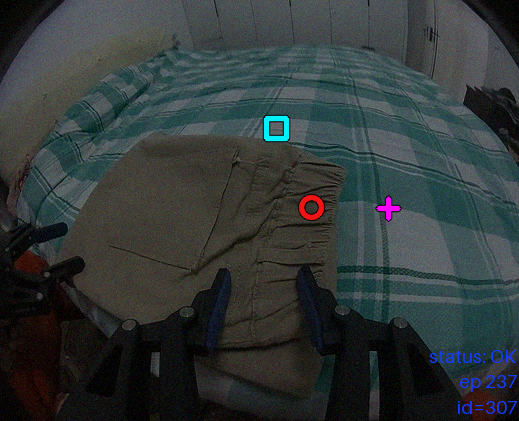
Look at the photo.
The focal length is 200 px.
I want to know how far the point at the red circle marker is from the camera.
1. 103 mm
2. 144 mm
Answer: 2
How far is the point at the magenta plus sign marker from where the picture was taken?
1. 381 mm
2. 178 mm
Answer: 2
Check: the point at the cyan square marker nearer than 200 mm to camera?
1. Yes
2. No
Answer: 2
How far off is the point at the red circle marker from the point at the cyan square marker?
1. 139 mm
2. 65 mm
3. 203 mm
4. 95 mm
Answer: 3
